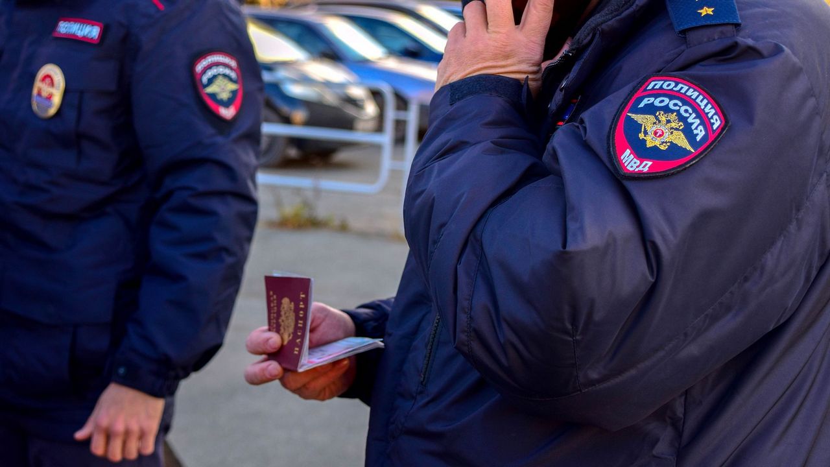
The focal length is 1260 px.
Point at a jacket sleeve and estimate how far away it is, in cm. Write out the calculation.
Location: (369, 359)
Opposite edges: (360, 399), (375, 300)
Size in the image = √((375 - 360)² + (399 - 300)²) = 100 px
Actual size ≈ 12.7 cm
Depth = focal length × actual size / size in the image = 1260 × 12.7 / 100 = 160.0 cm
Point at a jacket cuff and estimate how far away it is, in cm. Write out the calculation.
Location: (480, 89)
Opposite edges: (432, 99), (530, 87)
Size in the image = √((530 - 432)² + (99 - 87)²) = 99 px
Actual size ≈ 9.8 cm
Depth = focal length × actual size / size in the image = 1260 × 9.8 / 99 = 124.7 cm
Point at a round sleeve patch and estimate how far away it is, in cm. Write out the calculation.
Location: (664, 128)
Opposite edges: (613, 158), (714, 99)
Size in the image = √((714 - 613)² + (158 - 99)²) = 117 px
Actual size ≈ 10.4 cm
Depth = focal length × actual size / size in the image = 1260 × 10.4 / 117 = 112.0 cm
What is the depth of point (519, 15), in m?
1.302
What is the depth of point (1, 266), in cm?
171.1
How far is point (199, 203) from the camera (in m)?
1.668
